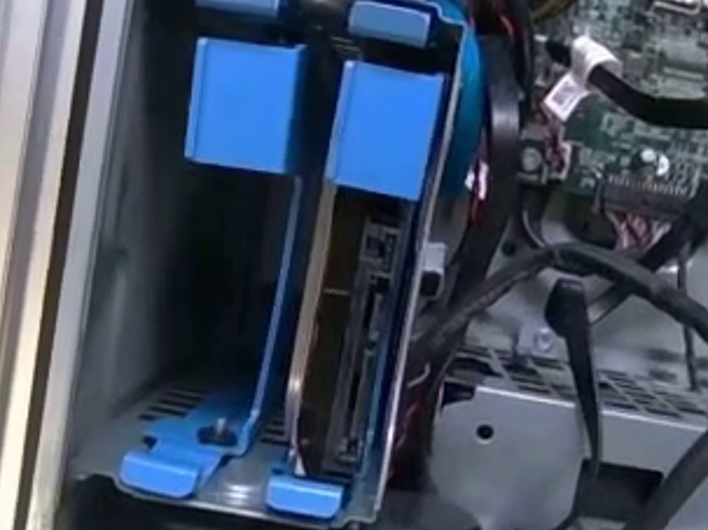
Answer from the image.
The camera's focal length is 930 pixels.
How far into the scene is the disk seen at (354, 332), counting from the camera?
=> Approximately 20.5 centimetres
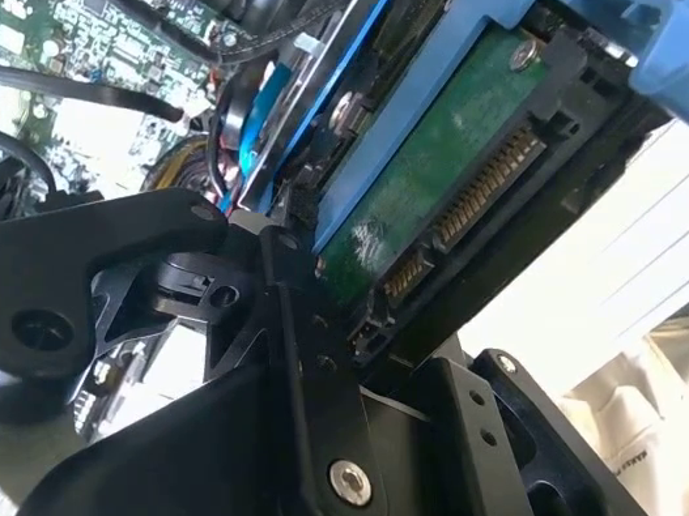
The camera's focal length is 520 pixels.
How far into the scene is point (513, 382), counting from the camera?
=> Approximately 11.2 centimetres
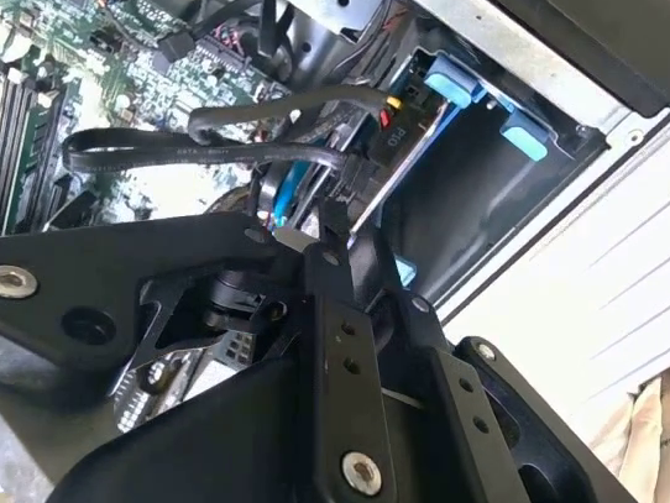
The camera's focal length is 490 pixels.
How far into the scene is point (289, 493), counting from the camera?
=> Approximately 6.5 centimetres
